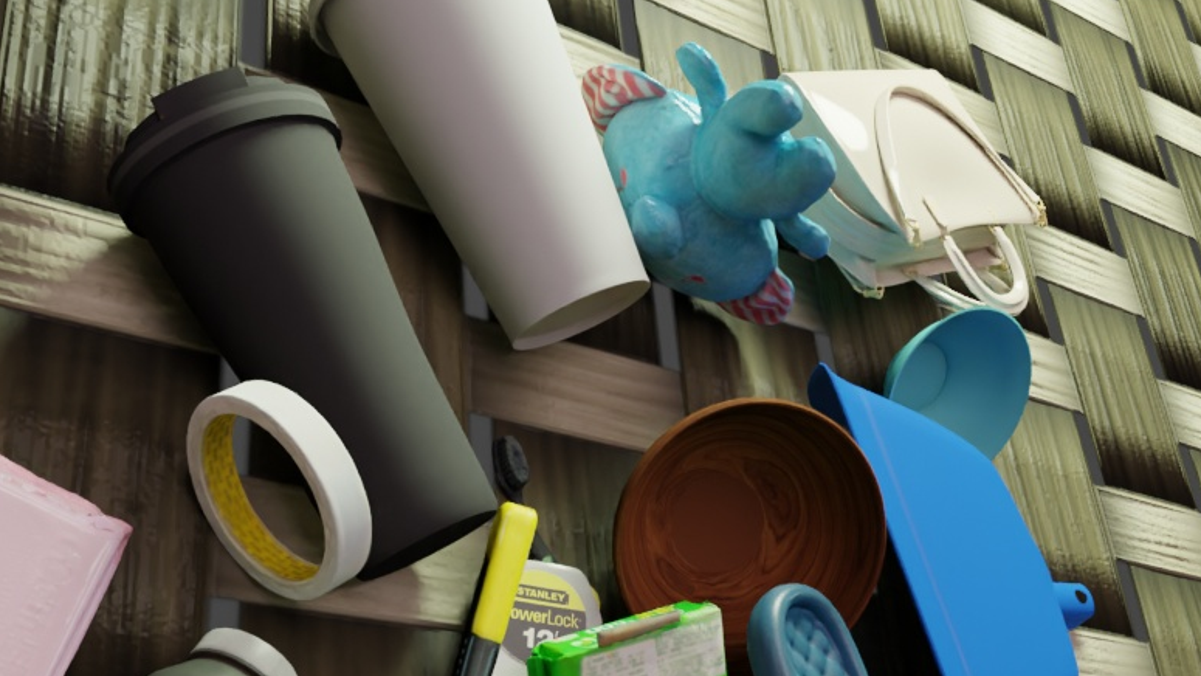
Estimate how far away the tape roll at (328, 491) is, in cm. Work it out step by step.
Edge pixels: (230, 386), (332, 591)
Real size parallel to the image plane: about 9.6 cm
Size in the image = sqrt((332 - 230)^2 + (591 - 386)^2) = 229 px
Focal length: about 1420 px
Depth = focal length * real size / size in the image = 1420 * 9.6 / 229 = 59.5 cm
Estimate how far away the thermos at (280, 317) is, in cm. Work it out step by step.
Edge pixels: (185, 83), (422, 559)
Real size parallel to the image plane: about 24.2 cm
Size in the image = sqrt((422 - 185)^2 + (559 - 83)^2) = 532 px
Depth = focal length * real size / size in the image = 1420 * 24.2 / 532 = 64.6 cm
